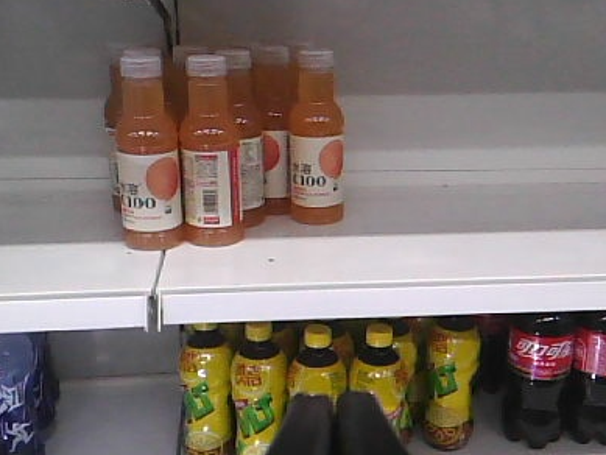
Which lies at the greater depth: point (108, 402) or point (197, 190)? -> point (108, 402)
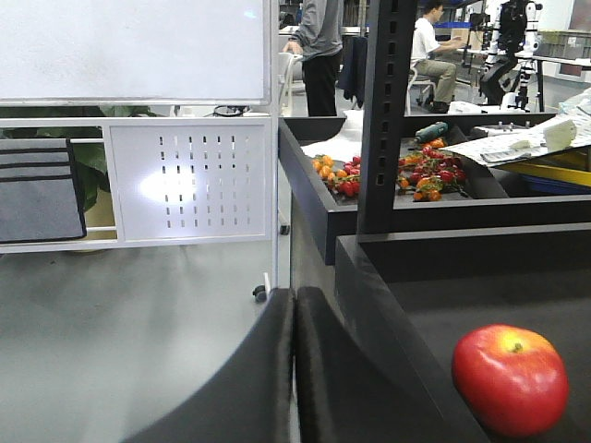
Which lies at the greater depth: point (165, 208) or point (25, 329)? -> point (25, 329)
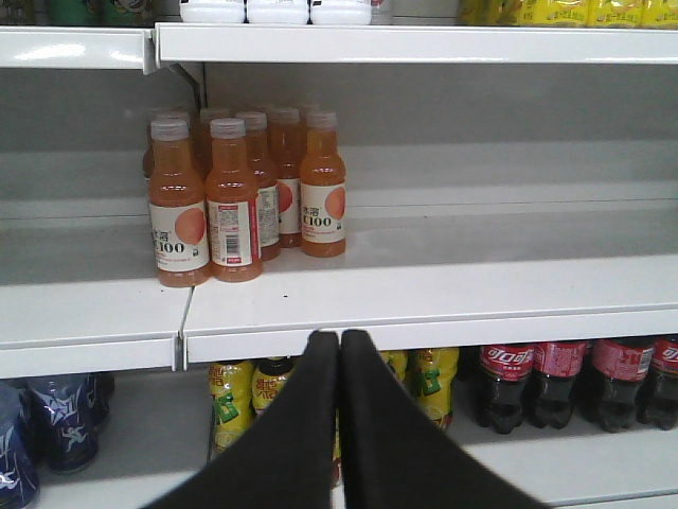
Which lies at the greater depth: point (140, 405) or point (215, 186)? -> point (140, 405)
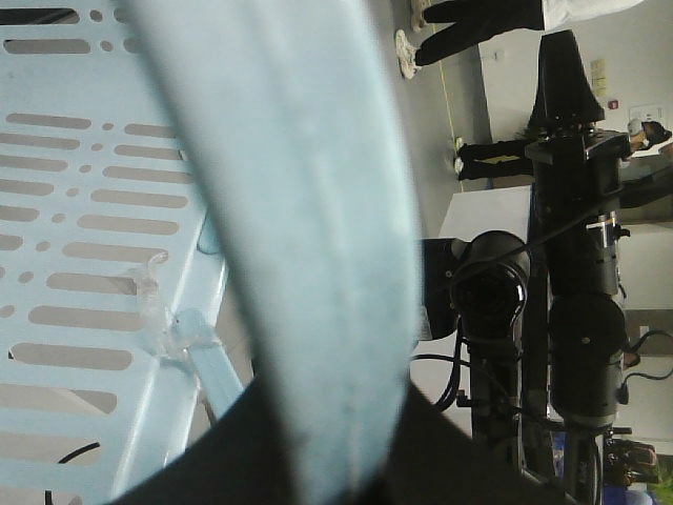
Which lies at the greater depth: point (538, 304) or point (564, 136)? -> point (538, 304)
